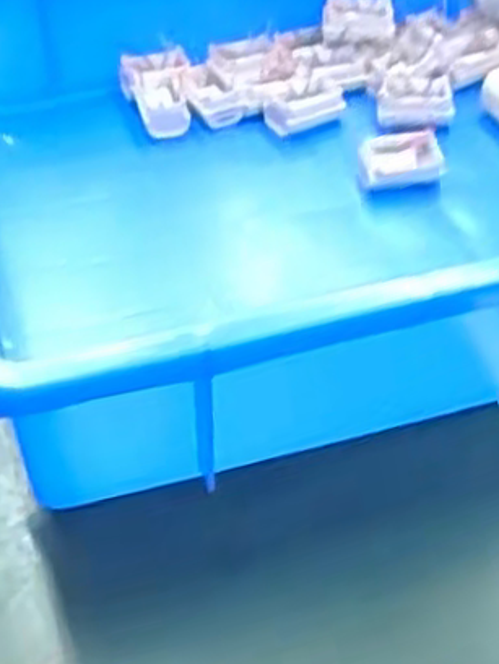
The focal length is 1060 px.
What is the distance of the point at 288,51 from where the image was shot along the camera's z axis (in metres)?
0.54

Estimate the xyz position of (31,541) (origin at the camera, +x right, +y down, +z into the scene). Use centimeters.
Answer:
(-7.8, 7.5, 37.0)

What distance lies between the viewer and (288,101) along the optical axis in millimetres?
515

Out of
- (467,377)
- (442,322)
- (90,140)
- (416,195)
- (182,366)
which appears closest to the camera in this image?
(182,366)

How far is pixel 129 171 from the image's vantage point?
19.79 inches

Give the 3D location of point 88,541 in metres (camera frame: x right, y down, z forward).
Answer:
(-0.059, 0.076, 0.378)

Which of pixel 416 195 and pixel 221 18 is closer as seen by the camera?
pixel 416 195

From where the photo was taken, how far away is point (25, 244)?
0.48 meters

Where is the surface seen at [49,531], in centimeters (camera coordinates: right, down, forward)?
(-7.3, 7.3, 37.9)

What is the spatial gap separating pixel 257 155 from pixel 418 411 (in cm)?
17.4

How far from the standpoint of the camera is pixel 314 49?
54.4 centimetres

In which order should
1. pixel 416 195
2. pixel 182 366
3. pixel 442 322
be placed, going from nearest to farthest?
1. pixel 182 366
2. pixel 442 322
3. pixel 416 195

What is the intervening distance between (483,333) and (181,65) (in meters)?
0.26

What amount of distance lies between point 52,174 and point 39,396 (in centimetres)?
24.2

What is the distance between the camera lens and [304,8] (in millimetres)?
560

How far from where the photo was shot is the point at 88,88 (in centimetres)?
55.4

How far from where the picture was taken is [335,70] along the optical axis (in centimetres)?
53.5

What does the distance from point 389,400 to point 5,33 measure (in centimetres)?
27.7

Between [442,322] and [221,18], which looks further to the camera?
[221,18]

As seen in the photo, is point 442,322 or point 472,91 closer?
point 442,322

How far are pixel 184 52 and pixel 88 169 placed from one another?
0.298 ft

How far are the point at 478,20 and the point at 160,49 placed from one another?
0.532ft

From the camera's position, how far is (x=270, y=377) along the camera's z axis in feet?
1.05
